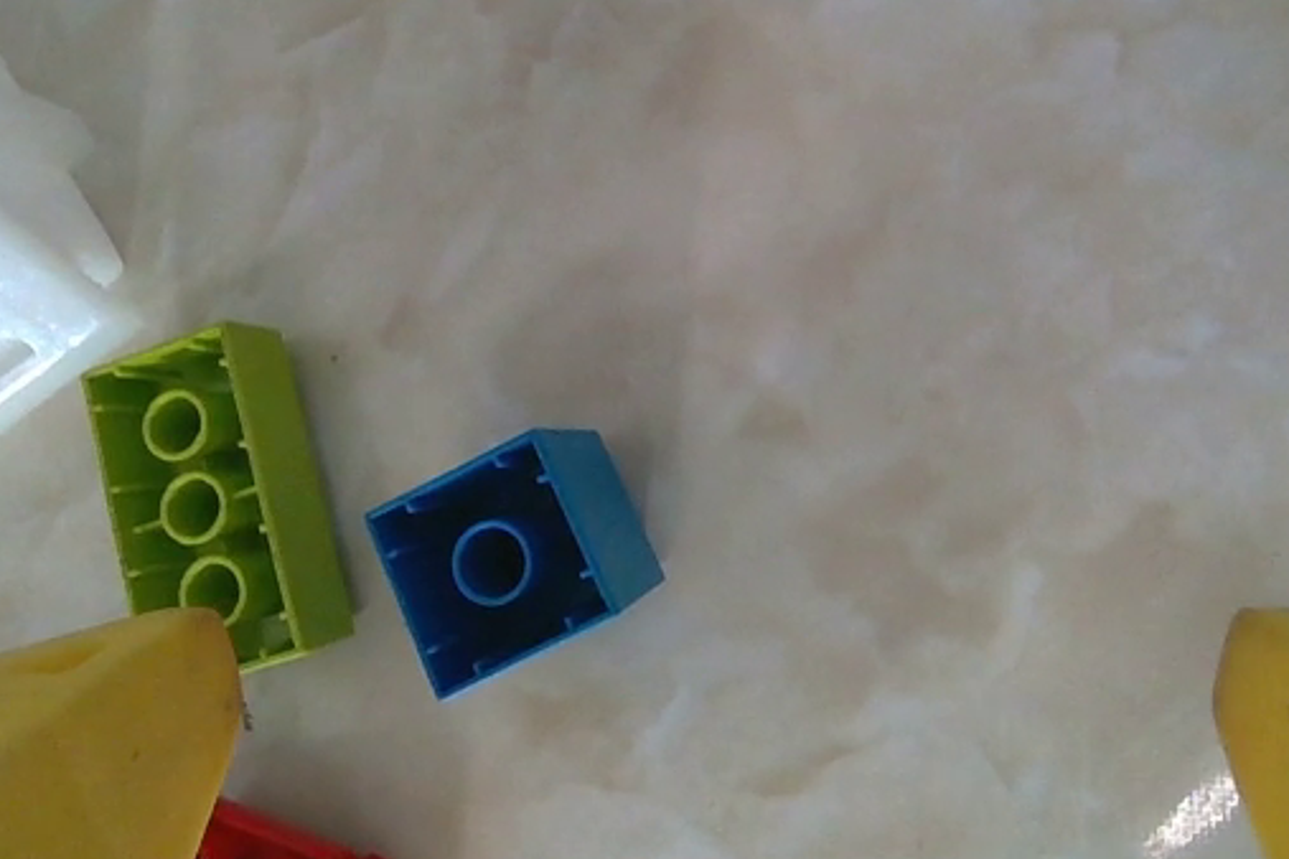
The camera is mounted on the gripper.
If I exchange the positions of the blue lego at (514,550) and the lime green lego at (217,501), which way does the blue lego at (514,550) travel in this photo, left or right?
left
After a 90-degree counterclockwise rotation of the image, is the blue lego at (514,550) positioned above or below the lime green lego at (217,501)?
above
